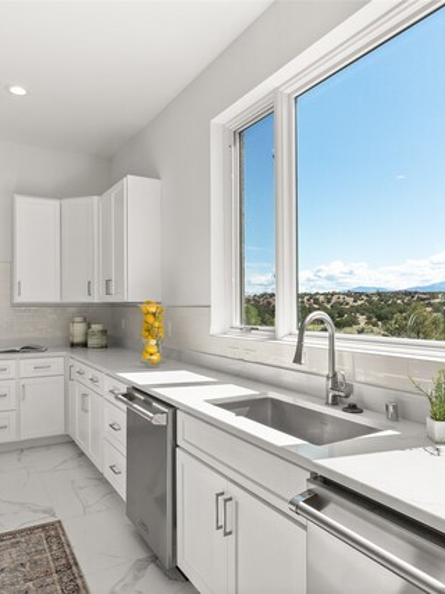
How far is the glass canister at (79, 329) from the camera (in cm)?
443.4
